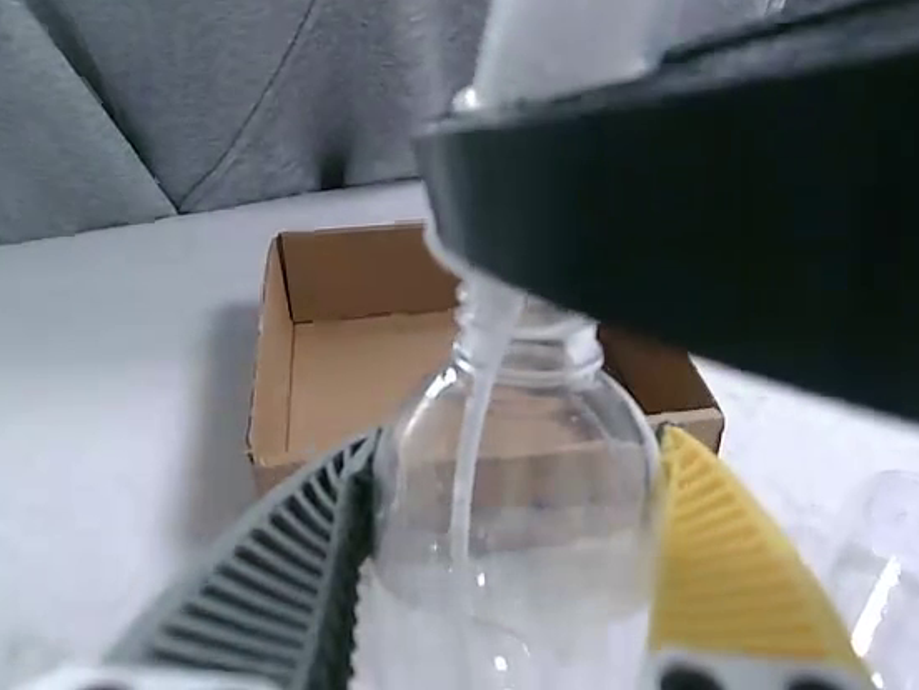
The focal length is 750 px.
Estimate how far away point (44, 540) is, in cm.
26.8
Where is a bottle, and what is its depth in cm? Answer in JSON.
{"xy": [538, 605], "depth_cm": 10.3}
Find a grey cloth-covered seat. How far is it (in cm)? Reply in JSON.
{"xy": [162, 52], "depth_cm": 41.3}
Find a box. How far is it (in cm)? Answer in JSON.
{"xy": [358, 327], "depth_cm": 41.3}
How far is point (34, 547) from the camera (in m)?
0.266
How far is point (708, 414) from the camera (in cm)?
29.8
